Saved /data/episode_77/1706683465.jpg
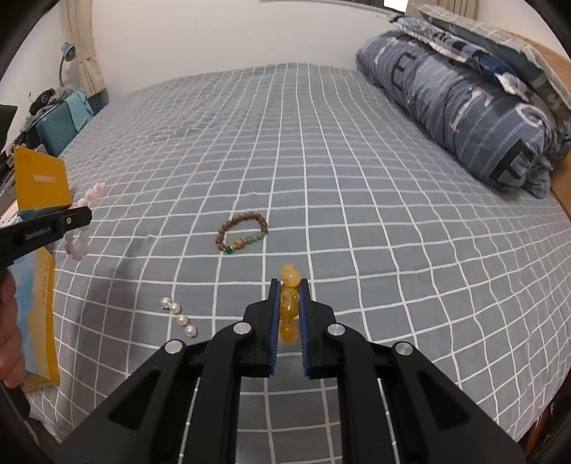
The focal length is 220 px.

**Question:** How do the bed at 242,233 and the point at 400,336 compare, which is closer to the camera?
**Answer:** point at 400,336

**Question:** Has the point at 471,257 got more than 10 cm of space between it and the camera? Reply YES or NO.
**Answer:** YES.

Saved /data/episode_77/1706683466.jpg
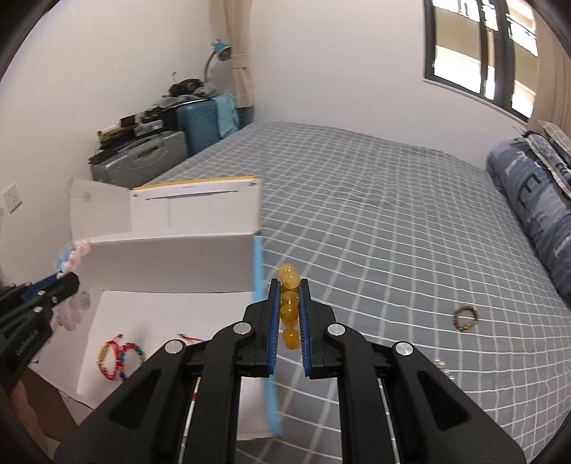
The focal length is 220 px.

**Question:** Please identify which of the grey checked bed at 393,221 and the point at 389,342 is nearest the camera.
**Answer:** point at 389,342

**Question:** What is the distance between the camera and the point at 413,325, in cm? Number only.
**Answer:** 29.0

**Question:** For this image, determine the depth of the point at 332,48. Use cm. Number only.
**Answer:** 83.4

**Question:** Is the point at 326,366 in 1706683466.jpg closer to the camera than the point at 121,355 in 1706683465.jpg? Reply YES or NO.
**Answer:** YES.

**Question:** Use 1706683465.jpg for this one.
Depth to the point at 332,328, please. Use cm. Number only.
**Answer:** 7.2

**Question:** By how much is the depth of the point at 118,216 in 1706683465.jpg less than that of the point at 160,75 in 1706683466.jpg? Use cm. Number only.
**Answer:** 49.4

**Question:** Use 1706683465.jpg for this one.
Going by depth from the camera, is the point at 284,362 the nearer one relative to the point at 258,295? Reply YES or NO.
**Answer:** YES.

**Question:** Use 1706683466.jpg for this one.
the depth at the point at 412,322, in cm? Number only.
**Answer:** 29.5

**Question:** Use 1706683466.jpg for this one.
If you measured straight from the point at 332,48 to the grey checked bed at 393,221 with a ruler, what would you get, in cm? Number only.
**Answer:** 98.4

